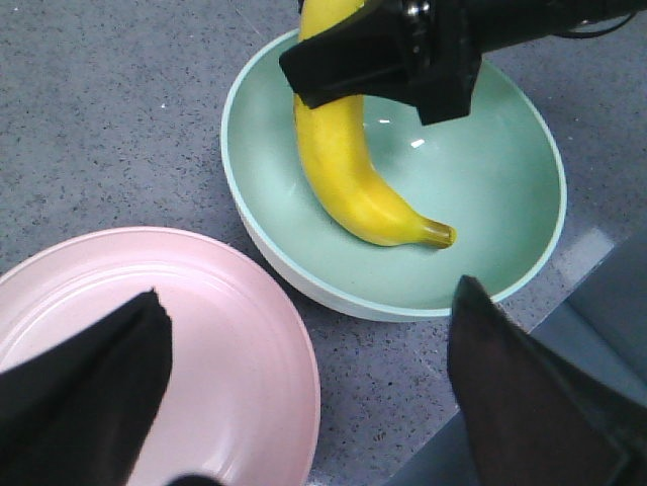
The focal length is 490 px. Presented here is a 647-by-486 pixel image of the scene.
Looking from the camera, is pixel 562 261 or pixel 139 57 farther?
pixel 139 57

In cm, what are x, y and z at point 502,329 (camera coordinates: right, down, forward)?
(3.4, 2.1, 9.5)

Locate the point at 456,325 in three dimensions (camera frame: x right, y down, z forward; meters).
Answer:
(0.031, 0.024, 0.116)

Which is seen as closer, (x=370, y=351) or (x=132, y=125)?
(x=370, y=351)

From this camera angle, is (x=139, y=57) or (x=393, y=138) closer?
(x=393, y=138)

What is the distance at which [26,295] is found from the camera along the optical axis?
0.282m

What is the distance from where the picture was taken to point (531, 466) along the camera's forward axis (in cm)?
8.3

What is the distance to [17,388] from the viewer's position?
7.2 centimetres

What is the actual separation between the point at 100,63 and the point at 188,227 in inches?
6.21

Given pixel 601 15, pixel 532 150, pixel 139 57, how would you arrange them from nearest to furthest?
pixel 601 15 < pixel 532 150 < pixel 139 57

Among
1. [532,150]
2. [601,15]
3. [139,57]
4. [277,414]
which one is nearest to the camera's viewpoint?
[601,15]

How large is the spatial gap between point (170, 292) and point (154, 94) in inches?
6.39

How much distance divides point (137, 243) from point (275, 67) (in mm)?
135

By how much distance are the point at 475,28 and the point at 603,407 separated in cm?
17.4

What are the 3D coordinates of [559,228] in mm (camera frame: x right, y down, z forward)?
(123, 4, 261)

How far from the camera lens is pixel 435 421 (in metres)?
0.302

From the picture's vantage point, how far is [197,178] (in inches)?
13.84

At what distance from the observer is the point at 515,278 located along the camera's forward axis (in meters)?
0.247

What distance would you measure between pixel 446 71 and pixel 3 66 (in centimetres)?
34.0

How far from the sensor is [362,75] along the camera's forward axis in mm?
215

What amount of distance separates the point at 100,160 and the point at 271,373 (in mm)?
189

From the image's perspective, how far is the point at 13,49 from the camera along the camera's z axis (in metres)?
0.377

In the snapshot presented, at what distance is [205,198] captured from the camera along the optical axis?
0.345 meters
